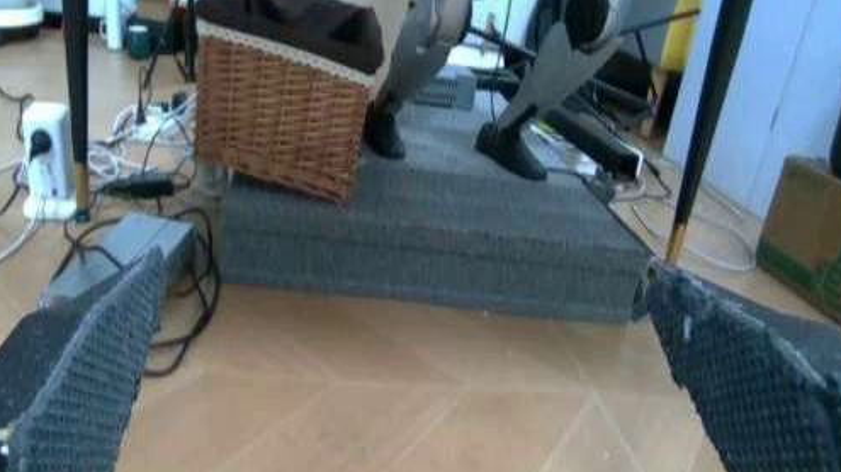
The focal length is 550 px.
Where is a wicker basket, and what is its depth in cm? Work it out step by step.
Position in the image: (282, 111)
Edge pixels: (200, 89), (359, 138)
Apparent size = √((359 − 200)² + (138 − 89)²) = 166 px
Physical size ≈ 27.9 cm
Distance from the camera = focal length × physical size ÷ apparent size = 550 × 27.9 ÷ 166 = 92.4 cm
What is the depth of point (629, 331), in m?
0.990
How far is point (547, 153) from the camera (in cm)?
135.2
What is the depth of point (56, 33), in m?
2.394
